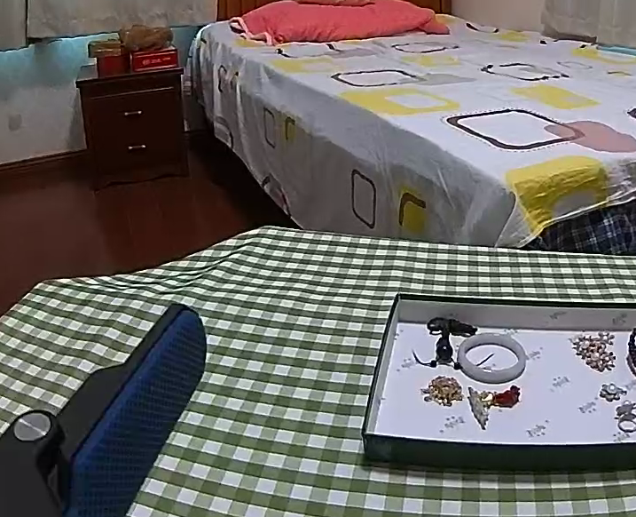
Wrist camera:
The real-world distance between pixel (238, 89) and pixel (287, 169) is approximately 0.5m.
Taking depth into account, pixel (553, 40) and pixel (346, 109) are 1.5m apart.
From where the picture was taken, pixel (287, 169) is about 1.5m away.
